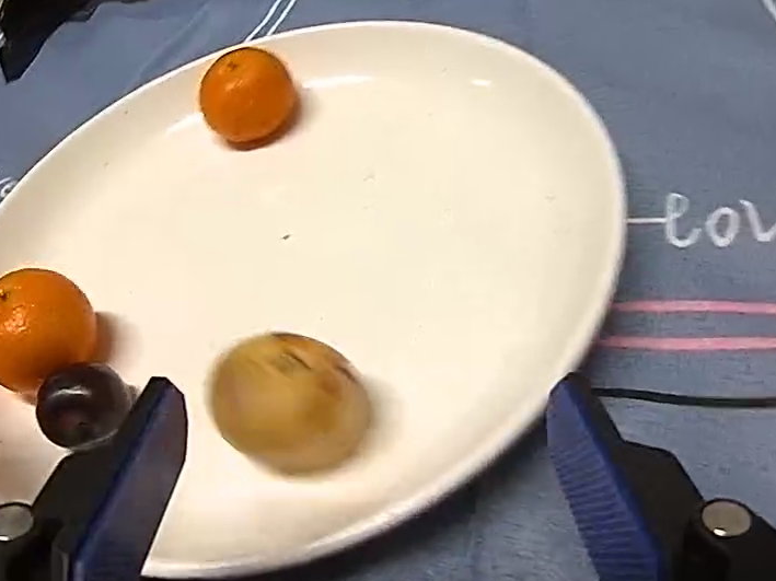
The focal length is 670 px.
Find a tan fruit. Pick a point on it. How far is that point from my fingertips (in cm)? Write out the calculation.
Where the fingertips would meet: at (378, 400), depth ~ 12.9 cm
Tan fruit: at (289, 399), depth ~ 16.6 cm
Forward = object depth - fingertip depth = 16.6 - 12.9 = 3.7 cm
Right of the fingertips ~ -2.2 cm
Down from the fingertips ~ 1.1 cm
Straight-line distance = sqrt(forward**2 + right**2 + down**2) = sqrt(3.7**2 + (-2.2)**2 + 1.1**2) = 4.4 cm
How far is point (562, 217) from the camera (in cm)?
21.1
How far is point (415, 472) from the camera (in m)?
0.161
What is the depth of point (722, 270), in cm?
19.4
